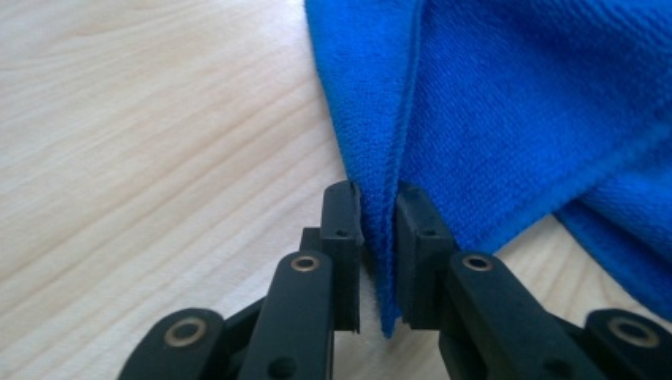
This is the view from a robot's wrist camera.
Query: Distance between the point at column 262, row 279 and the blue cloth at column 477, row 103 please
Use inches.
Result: Roughly 3.8 inches.
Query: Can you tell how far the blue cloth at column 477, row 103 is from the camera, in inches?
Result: Roughly 4.8 inches.
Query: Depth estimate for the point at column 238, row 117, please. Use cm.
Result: Roughly 14.1 centimeters.
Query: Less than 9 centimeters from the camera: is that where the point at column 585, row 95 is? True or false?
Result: False.
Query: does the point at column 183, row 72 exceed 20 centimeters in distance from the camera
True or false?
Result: False.
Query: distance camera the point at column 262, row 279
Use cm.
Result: Roughly 11.0 centimeters.
